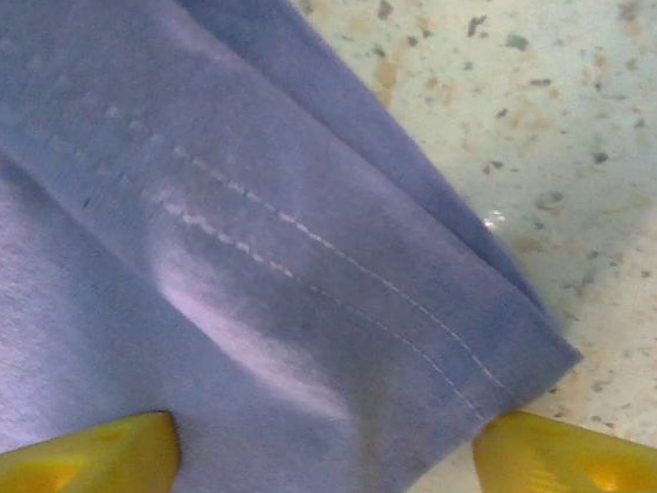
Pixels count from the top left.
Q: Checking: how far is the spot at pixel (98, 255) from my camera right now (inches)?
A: 3 inches.
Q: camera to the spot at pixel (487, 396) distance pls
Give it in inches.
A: 3 inches.
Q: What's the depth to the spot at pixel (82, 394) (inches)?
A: 3 inches.
